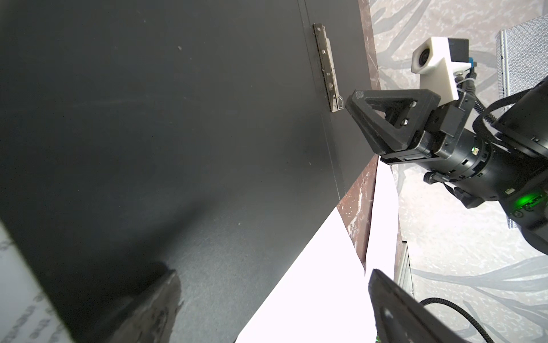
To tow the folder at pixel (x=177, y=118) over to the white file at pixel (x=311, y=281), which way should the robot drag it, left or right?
Right.

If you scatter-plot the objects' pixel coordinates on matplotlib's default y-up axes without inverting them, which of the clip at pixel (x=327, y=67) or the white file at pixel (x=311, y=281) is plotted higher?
The white file.

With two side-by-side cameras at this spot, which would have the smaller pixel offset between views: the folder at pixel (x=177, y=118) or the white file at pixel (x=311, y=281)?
The white file.

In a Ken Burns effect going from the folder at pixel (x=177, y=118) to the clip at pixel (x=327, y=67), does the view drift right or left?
Right.

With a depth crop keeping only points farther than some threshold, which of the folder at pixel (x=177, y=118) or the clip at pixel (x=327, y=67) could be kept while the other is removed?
The clip.

